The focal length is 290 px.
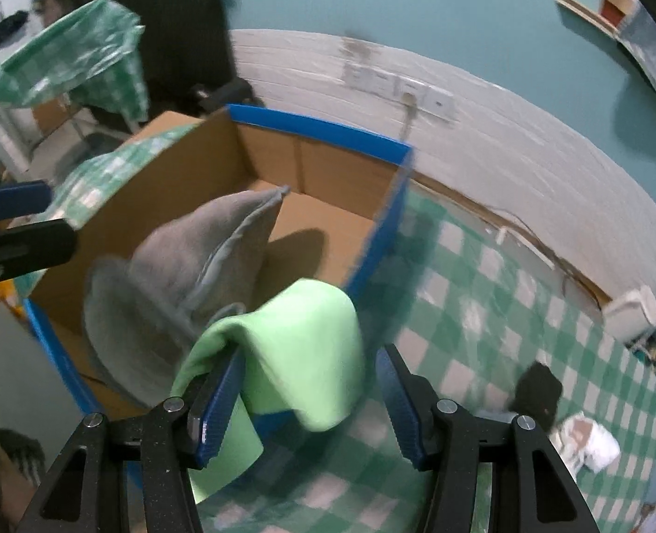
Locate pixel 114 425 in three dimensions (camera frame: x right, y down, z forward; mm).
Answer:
(-63, 47, 57)

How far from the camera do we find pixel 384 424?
0.676 ft

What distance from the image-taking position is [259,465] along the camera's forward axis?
0.604 feet

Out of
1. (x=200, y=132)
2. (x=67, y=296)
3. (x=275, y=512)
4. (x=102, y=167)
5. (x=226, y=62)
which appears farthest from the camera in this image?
(x=226, y=62)

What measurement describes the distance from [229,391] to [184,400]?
0.02 metres

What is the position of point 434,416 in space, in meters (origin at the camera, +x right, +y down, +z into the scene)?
(0.031, 0.042, 0.070)

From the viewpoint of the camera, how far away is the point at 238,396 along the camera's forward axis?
10.4 centimetres

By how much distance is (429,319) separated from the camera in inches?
9.86

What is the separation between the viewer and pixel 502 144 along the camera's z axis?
61.8 centimetres

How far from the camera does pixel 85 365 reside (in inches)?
6.29

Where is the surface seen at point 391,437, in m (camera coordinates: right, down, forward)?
(0.054, 0.139, 0.202)

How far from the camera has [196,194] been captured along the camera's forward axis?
31.0 centimetres

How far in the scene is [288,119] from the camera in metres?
0.27

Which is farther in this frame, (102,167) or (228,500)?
(102,167)

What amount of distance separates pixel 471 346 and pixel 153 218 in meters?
0.35

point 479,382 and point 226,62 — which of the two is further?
point 226,62

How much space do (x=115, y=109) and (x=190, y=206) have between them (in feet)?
1.85

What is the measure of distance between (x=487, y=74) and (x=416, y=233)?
557mm

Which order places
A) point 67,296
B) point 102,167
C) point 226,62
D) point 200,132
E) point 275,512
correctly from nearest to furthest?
point 275,512, point 67,296, point 200,132, point 102,167, point 226,62

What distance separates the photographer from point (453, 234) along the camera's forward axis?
0.30 m

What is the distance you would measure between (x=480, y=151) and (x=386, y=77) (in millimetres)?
334

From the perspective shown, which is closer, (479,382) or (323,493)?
(323,493)

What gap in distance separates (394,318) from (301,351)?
15.8 centimetres
